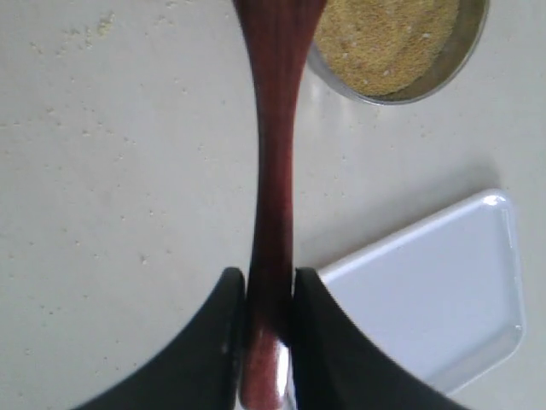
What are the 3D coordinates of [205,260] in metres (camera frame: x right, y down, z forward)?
(-0.050, 0.055, 0.316)

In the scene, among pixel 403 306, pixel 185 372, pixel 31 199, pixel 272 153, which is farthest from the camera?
pixel 403 306

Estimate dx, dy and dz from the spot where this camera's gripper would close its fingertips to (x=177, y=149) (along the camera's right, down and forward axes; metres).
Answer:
(-0.065, -0.058, 0.173)

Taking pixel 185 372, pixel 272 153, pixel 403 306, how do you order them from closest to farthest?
pixel 185 372
pixel 272 153
pixel 403 306

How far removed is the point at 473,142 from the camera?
38.7 cm

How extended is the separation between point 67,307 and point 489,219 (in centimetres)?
37.5

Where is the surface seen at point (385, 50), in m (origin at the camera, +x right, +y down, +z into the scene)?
(0.078, -0.093, 0.289)

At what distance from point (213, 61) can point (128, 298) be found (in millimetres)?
177

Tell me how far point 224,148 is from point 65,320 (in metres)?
0.160

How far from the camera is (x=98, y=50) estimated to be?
264mm

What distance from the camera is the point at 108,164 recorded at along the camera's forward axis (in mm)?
279

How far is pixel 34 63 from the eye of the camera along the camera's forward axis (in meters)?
0.254

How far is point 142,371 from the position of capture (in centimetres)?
7.0

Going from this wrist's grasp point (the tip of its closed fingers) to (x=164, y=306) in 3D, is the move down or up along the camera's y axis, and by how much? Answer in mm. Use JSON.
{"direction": "down", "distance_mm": 56}

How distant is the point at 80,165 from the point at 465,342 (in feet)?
1.315

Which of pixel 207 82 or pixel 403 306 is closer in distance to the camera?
pixel 207 82

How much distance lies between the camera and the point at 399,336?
401mm

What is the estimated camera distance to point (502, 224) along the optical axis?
41.9cm

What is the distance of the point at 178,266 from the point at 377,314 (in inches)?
7.54

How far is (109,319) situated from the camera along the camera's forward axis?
11.76 inches

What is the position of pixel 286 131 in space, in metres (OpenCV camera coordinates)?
(0.003, -0.013, 0.100)

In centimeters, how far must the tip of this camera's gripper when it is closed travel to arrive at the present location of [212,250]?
20.1

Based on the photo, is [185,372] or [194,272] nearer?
[185,372]

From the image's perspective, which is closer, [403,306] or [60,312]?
[60,312]

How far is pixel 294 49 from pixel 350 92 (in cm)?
17.0

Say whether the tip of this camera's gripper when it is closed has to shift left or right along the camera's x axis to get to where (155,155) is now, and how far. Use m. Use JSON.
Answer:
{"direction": "left", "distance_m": 0.079}

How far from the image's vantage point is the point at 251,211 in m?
0.321
